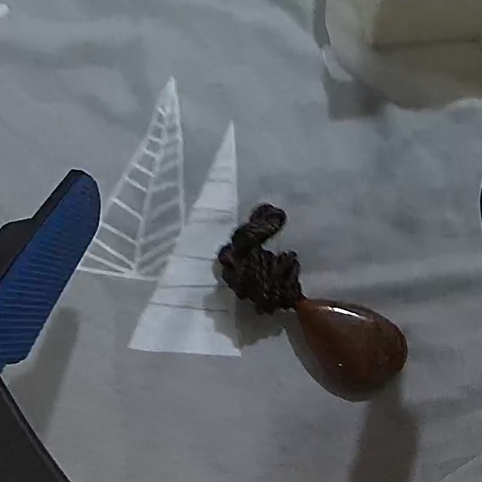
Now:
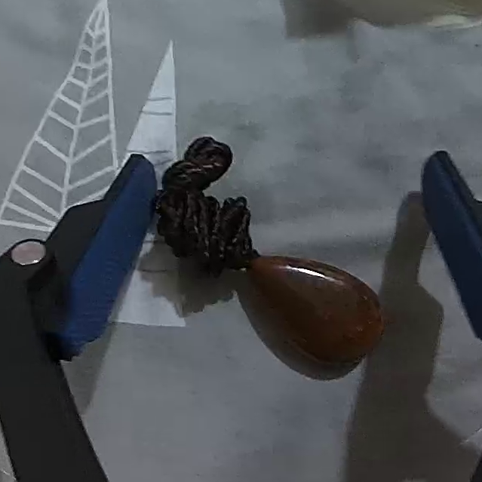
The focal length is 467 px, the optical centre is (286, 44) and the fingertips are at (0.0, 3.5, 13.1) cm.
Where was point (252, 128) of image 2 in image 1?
[301, 195]
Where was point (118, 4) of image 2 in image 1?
[185, 87]
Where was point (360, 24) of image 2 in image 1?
[392, 107]
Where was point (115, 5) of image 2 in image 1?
[182, 88]
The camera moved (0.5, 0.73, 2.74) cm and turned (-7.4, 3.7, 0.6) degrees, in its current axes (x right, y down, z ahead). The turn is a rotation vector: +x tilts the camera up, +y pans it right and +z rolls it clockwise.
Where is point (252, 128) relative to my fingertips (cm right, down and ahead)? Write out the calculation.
In image 1: (301, 195)
Lens distortion: small
Corrected for the turn = (301, 195) rotated by (7.4, -3.7, -0.6) degrees = (272, 131)
Parallax in x = 272 − 252 = 20 px
Pixels from centre = 272 − 286 = -14 px
Depth = (focal length × move right − pixels from centre × move ahead) / parallax = (467 × 0.5 − (-14) × 2.74) / 20 = (233.5 − (-38.36)) / 20 = 271.86 / 20 = 13.6 cm
Right of the camera = (x − centre x) × depth / focal length = (252 − 286) × 13.6 / 467 = -1.0 cm
Down from the camera = (y − centre y) × depth / focal length = (128 − 44) × 13.6 / 467 = 2.4 cm
From the fingertips = (right, down, depth) − fingertips = (-1.0, 2.4, 13.6) − (0.0, 3.5, 13.1) = (-1.0, -1.1, 0.5) cm
Between the fingers? maybe
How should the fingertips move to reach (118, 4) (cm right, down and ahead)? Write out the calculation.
In image 1: (185, 87)
Lens distortion: too large to triangulate
Depth by eye ≈ 14.4 cm
Right of the camera ≈ -5.4 cm
Down from the camera ≈ -1.3 cm
From the fingertips = (right, down, depth) − fingertips = (-5.4, -1.3, 14.4) − (0.0, 3.5, 13.1) = (-5.4, -4.8, 1.3) cm
Between the fingers? no
